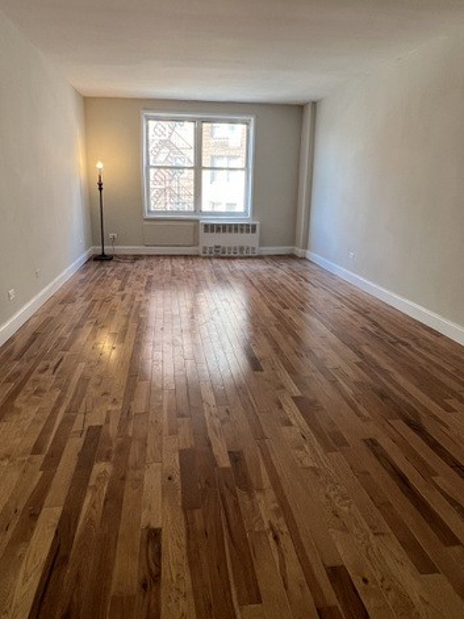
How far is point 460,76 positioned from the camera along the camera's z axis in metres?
3.26

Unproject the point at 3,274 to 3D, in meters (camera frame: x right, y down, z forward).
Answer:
(-1.75, -0.28, 3.07)

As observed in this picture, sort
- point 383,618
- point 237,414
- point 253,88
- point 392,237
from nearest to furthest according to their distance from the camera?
point 383,618, point 237,414, point 392,237, point 253,88

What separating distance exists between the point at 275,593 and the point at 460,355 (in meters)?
2.49

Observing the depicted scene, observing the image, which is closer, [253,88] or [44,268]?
[44,268]

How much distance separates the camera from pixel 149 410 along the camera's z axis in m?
2.27

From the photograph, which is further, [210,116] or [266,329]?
[210,116]

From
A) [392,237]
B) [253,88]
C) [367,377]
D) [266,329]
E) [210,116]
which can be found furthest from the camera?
[210,116]

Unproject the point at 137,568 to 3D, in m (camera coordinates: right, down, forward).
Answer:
(-0.31, 0.82, 1.36)

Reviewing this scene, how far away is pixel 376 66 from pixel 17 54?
11.7ft

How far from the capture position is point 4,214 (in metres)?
3.08

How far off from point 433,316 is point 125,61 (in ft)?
12.8

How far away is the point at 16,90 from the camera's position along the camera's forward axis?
3.29 metres

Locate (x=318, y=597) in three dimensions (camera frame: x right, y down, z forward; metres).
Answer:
(0.26, 0.86, 1.30)

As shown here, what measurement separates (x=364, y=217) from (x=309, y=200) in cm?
185

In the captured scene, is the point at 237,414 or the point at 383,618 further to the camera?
the point at 237,414

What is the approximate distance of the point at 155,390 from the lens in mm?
2472

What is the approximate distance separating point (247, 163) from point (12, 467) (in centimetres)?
595

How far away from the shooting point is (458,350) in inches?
129

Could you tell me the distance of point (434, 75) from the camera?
11.7 feet

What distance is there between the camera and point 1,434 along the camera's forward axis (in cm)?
201

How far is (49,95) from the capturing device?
4234mm

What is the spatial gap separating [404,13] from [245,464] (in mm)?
3263
